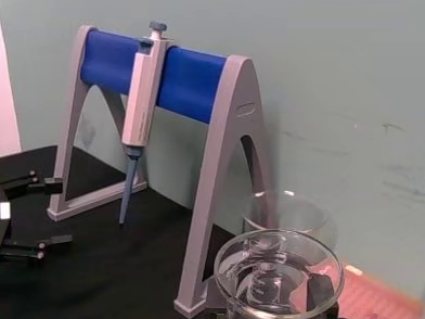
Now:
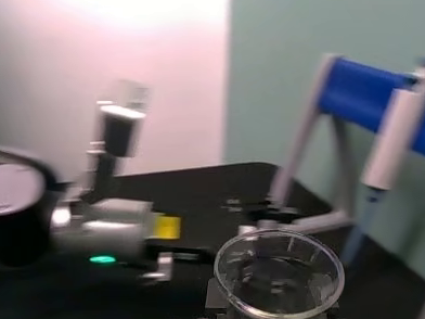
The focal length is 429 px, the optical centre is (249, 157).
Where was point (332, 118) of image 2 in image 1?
[99, 89]
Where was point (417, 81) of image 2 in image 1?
[151, 44]
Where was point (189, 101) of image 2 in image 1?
out of view
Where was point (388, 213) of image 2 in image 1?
[172, 170]
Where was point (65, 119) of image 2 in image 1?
out of view
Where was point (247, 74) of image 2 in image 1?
[26, 55]
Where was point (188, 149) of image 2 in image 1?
out of view
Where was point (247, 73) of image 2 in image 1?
[25, 54]
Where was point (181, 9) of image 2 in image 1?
out of view
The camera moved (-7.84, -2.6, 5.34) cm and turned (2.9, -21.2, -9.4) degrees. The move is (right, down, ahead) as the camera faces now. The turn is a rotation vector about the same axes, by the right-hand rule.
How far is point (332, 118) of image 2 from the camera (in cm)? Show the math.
Match in image 1: (99, 89)
Lens distortion: small
Corrected for the turn = (99, 89) rotated by (-2.9, 21.2, 9.4) degrees = (274, 105)
Disparity in x = 274 − 332 = -58 px
Pixels from centre = 274 − 249 = 25 px
Depth = (focal length × move right − pixels from centre × move ahead) / disparity = (429 × (-7.84) − 25 × 5.34) / (-58) = (-3363.36 − 133.5) / (-58) = -3496.86 / (-58) = 60.3 cm
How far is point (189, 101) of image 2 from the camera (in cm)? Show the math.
Match in image 1: out of view, so can't triangulate
Depth ≈ 111.3 cm
